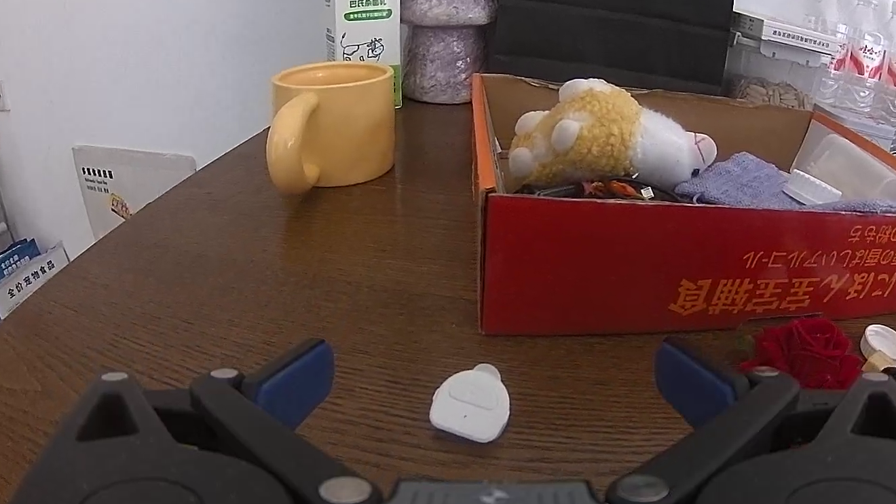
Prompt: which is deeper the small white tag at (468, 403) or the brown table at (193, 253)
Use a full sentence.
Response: Measured from the camera, the farther of the small white tag at (468, 403) and the brown table at (193, 253) is the brown table.

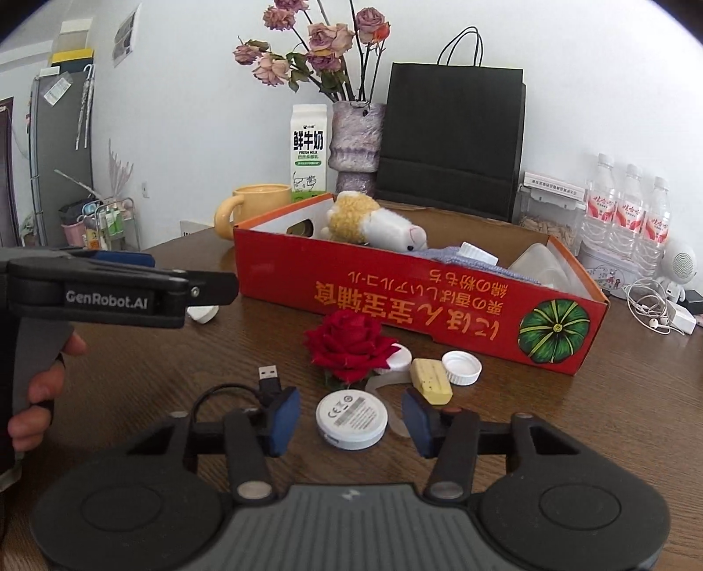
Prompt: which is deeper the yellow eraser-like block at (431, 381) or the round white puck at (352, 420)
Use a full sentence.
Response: Measured from the camera, the farther of the yellow eraser-like block at (431, 381) and the round white puck at (352, 420) is the yellow eraser-like block.

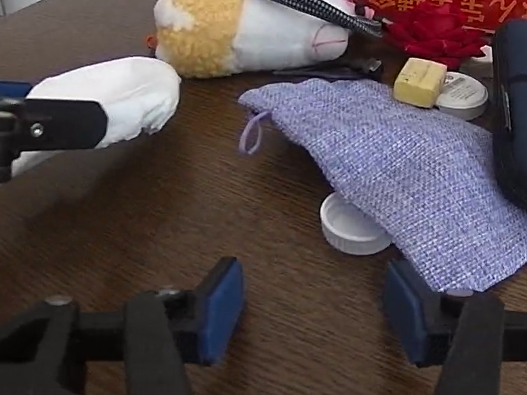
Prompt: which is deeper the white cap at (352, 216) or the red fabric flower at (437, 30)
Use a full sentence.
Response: Measured from the camera, the farther of the white cap at (352, 216) and the red fabric flower at (437, 30) is the red fabric flower.

